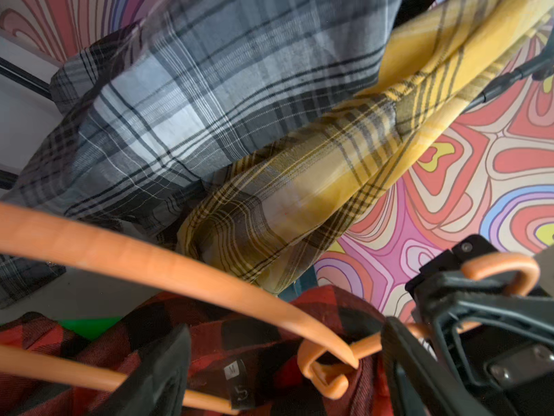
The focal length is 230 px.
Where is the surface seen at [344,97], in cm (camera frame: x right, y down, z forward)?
(4.1, -6.3, 14.0)

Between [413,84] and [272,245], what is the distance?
19.3cm

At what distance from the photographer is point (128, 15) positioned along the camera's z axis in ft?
1.335

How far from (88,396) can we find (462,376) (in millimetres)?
212

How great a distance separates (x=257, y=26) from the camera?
0.119m

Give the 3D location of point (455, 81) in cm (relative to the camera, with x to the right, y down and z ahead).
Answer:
(13.2, -8.7, 17.1)

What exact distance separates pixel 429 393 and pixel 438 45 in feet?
0.661

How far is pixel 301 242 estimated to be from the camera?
30.2cm

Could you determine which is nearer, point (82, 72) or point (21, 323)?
point (21, 323)

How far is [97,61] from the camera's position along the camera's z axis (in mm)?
283

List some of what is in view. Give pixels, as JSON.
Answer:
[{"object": "orange plastic hanger", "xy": [122, 251]}]

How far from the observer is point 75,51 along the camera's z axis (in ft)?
1.384

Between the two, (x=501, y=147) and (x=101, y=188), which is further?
(x=501, y=147)

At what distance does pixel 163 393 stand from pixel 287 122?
147 mm

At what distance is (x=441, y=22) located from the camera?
0.165m

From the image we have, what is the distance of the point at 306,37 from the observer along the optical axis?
0.124 metres

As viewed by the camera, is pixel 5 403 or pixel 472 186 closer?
pixel 5 403

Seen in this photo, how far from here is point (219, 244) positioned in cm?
31.7
